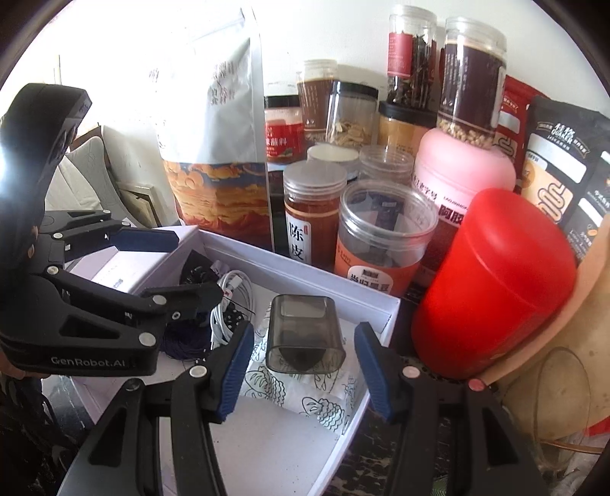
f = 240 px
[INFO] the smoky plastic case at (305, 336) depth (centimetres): 13.2
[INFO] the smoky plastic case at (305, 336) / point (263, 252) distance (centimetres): 11.2
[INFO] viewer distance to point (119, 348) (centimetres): 6.6
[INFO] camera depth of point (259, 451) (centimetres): 14.2
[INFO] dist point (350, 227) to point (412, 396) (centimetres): 14.0
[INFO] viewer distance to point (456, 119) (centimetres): 13.9
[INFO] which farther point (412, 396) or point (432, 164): point (432, 164)
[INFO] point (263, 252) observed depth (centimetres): 22.2
